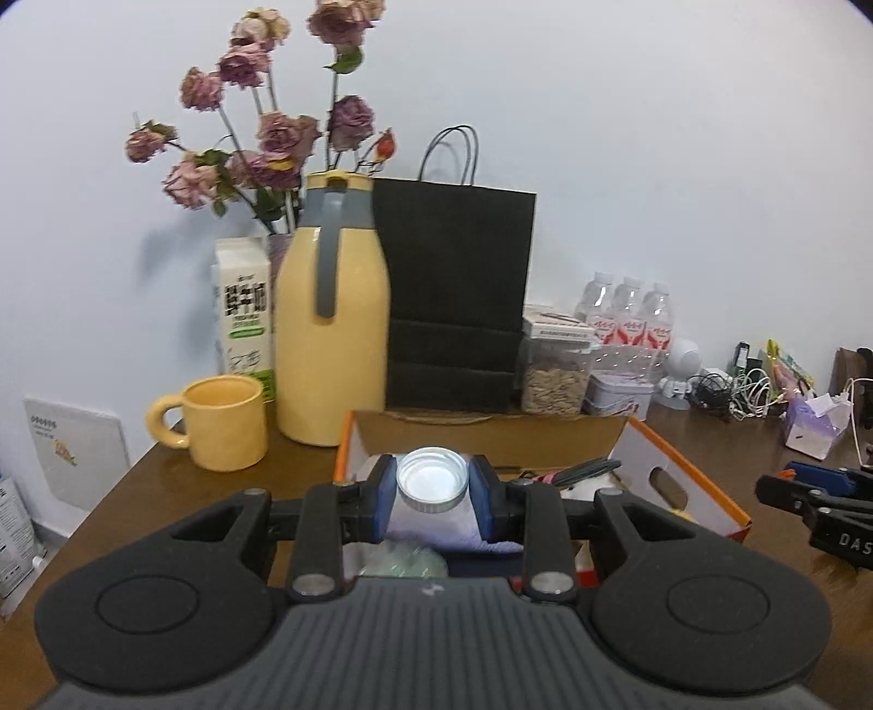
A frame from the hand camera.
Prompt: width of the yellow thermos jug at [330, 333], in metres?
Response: Approximately 0.133 m.

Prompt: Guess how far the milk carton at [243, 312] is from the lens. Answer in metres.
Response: Approximately 0.498 m.

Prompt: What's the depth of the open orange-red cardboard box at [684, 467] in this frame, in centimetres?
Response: Approximately 33.9 cm.

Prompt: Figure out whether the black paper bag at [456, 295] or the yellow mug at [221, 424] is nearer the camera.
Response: The yellow mug.

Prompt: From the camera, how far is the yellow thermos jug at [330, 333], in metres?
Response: Approximately 0.422 m.

